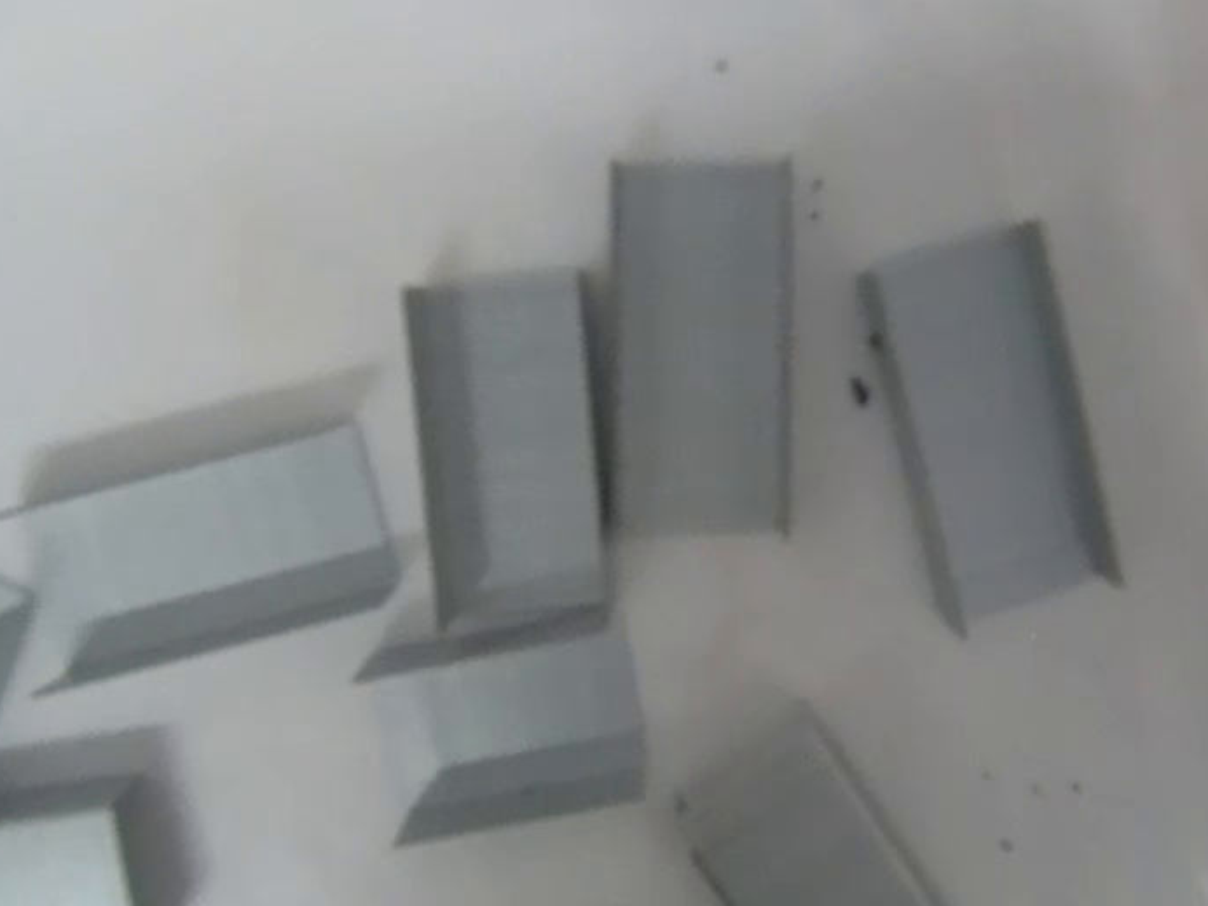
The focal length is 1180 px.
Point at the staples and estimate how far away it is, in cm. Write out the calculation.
Position in the image: (501, 447)
Opposite edges: (490, 278), (526, 620)
Size in pixels = √((526 − 490)² + (620 − 278)²) = 344 px
Physical size ≈ 2.4 cm
Distance = focal length × physical size / size in pixels = 1180 × 2.4 / 344 = 8.2 cm
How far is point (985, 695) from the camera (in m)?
0.09
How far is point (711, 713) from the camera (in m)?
0.09
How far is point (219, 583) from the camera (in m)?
0.09
